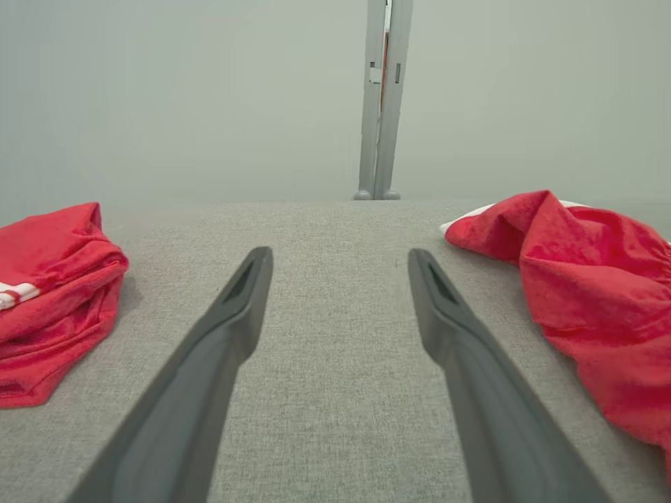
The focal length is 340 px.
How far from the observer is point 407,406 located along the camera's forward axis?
201 millimetres

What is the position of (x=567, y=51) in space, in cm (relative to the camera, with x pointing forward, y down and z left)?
(63.9, -38.7, -44.8)

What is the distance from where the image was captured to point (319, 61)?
0.61 m

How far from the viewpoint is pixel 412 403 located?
0.20 metres

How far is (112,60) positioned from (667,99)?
112.3 cm

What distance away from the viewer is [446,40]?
24.07 inches

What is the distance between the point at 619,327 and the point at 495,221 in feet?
0.38

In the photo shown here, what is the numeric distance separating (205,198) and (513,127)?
0.67 metres

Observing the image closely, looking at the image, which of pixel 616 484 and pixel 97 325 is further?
pixel 97 325

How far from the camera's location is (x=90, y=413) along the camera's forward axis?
0.633ft

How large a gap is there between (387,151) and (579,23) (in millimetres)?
423

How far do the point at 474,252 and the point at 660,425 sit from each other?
184 mm

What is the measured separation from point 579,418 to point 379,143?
61.0 centimetres

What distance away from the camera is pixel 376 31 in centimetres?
59.6

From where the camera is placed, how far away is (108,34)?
54.8 centimetres

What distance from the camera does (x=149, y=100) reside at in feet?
2.01

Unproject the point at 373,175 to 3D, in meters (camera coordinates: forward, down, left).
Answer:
(0.749, -0.169, -0.084)

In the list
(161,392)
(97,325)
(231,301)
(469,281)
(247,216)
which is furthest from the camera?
(247,216)

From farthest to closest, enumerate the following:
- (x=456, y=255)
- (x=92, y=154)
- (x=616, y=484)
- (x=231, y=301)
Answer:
(x=92, y=154), (x=456, y=255), (x=616, y=484), (x=231, y=301)

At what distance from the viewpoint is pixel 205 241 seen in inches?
13.39

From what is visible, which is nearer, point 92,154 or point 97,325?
point 97,325

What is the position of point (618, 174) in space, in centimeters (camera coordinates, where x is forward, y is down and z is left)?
(80.0, -18.4, -67.4)

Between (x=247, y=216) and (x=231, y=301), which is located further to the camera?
(x=247, y=216)
